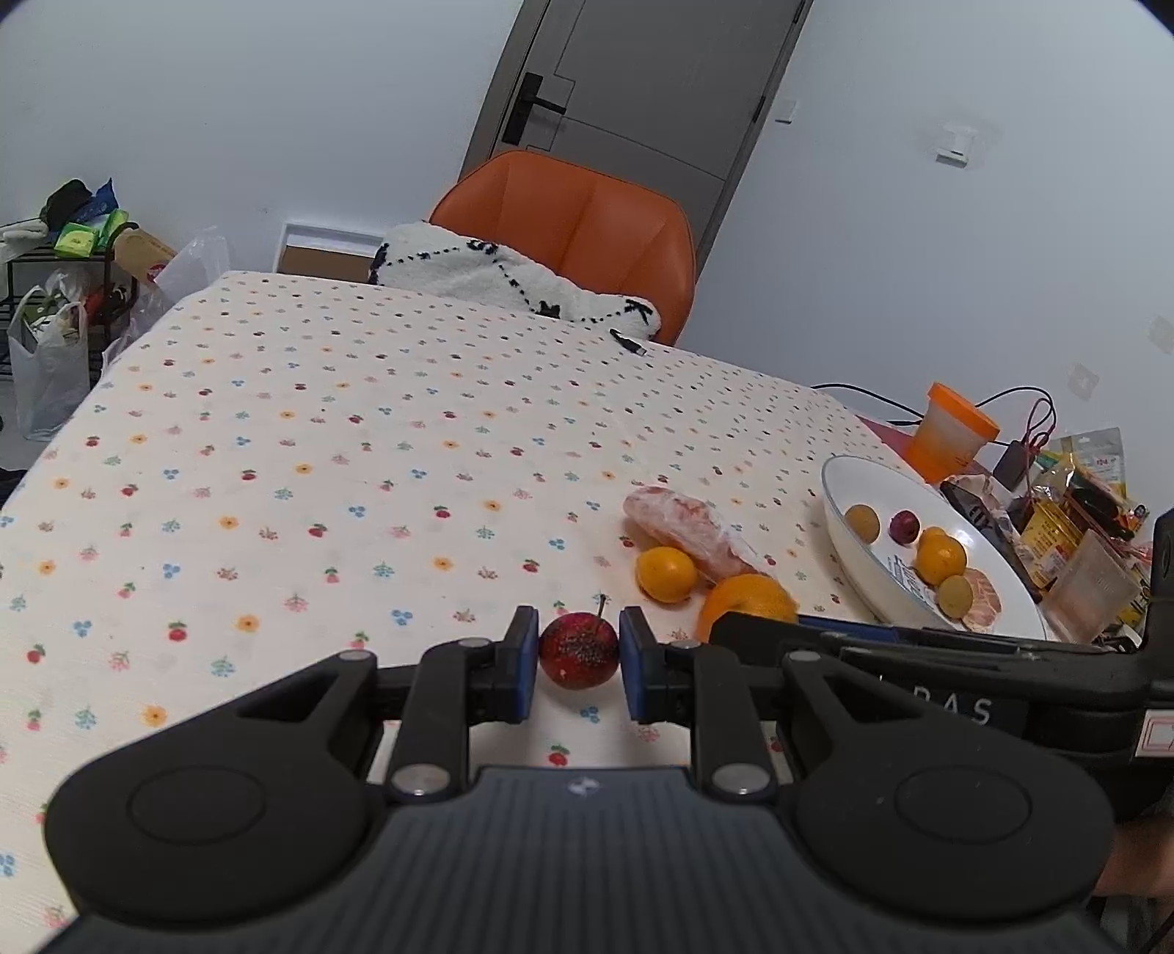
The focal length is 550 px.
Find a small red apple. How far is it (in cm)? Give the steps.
Location: (578, 650)
Endpoints: (578, 612), (578, 690)
Size in pixels = 690 - 612 = 78 px
Actual size ≈ 2.2 cm
Depth = focal length × actual size / size in pixels = 550 × 2.2 / 78 = 15.5 cm
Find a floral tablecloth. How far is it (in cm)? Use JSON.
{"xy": [294, 441], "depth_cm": 23.4}
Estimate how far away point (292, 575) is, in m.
0.175
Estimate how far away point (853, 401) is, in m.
1.178
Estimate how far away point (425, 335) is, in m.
0.384
